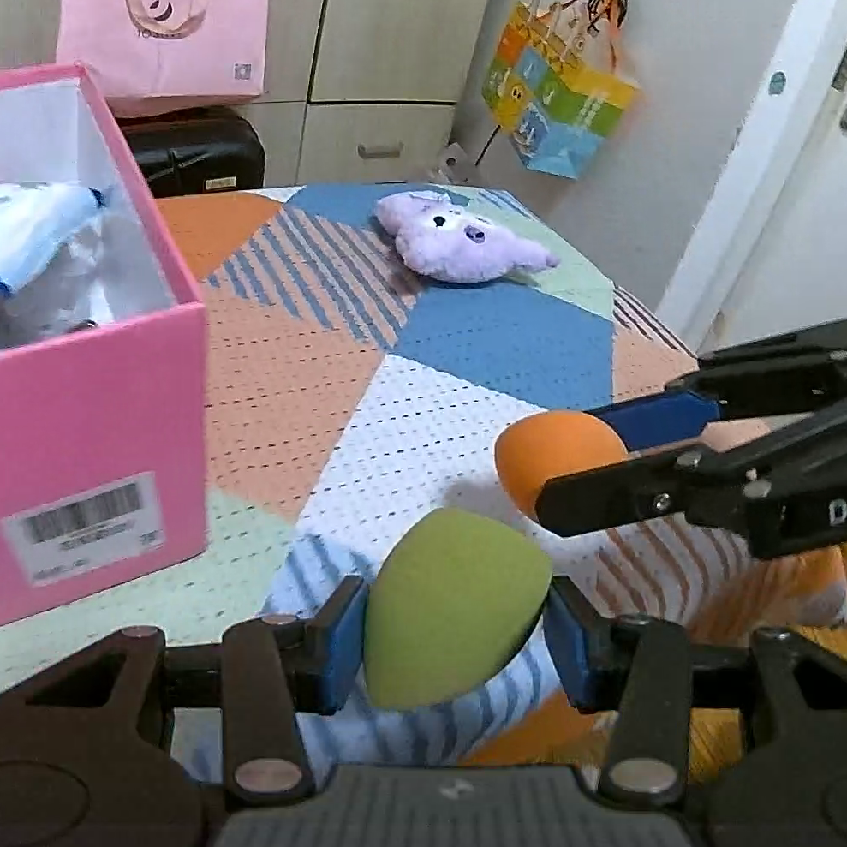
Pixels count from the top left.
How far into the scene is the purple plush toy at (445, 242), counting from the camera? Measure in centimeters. Its depth is about 36.2 cm.
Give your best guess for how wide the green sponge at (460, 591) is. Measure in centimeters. Somewhere near 3.6 cm.
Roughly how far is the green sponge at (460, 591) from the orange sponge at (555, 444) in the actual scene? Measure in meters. Best guess: 0.074 m.
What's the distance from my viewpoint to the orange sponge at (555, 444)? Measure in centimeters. Roughly 19.7 cm from the viewpoint.
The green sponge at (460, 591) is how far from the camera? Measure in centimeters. It's 13.7 cm away.
